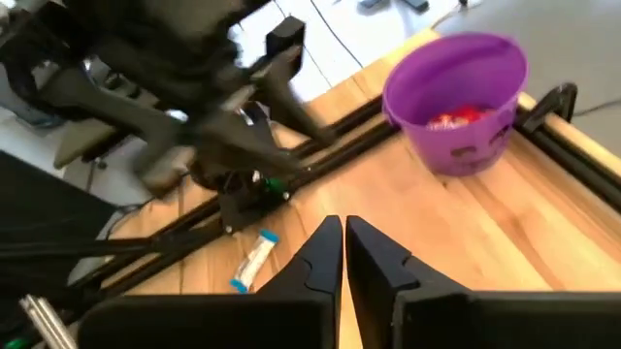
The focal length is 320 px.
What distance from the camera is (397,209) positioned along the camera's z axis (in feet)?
1.347

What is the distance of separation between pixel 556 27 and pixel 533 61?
23.5 cm

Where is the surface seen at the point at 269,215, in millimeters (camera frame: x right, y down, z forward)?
(-75, 65, 501)

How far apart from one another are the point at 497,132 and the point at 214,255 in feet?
1.413

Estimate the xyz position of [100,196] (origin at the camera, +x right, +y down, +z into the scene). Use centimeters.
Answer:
(-167.0, 16.6, 241.0)

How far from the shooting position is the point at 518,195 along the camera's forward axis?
356 millimetres

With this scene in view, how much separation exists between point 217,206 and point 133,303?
525 mm

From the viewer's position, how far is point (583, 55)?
4.476 ft

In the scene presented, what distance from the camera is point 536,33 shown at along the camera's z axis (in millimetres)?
1540

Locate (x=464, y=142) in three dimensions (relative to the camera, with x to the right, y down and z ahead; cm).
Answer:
(15.4, -3.4, 32.7)

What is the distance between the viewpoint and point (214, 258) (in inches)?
19.75

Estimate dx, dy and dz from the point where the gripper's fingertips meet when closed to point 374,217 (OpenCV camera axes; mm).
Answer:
(66, 38, 310)

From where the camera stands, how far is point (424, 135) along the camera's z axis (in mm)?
333

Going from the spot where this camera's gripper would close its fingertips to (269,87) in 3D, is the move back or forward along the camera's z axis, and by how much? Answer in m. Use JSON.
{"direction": "forward", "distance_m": 0.130}

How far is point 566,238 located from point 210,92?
1.184ft

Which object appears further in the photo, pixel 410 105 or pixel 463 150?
pixel 410 105

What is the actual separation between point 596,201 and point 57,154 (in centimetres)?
115.4

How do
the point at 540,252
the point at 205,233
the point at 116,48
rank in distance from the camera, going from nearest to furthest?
1. the point at 116,48
2. the point at 540,252
3. the point at 205,233

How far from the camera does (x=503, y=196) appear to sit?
36.2 centimetres

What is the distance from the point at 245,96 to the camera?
242 mm

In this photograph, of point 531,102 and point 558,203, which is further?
point 531,102

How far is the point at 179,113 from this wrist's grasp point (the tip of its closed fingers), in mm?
179

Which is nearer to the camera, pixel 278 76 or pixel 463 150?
pixel 278 76

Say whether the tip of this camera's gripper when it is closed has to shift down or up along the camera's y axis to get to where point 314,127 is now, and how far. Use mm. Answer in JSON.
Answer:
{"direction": "up", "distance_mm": 55}

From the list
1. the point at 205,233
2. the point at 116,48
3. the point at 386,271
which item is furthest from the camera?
the point at 205,233

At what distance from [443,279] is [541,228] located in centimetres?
33.9

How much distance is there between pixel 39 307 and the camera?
19.16 inches
